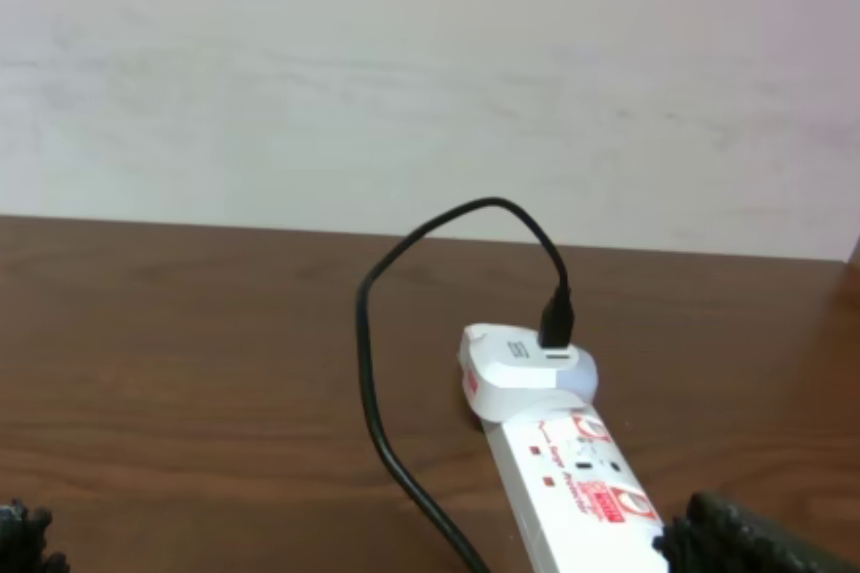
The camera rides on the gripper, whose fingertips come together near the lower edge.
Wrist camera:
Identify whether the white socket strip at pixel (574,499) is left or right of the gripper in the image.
right
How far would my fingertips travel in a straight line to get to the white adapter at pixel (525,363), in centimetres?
26.7
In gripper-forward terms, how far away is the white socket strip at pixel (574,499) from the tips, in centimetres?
17.0
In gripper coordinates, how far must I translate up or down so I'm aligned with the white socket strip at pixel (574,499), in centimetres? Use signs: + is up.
-12.8
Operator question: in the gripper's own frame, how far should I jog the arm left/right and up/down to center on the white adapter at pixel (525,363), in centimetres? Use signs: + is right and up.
(9.7, -8.7)
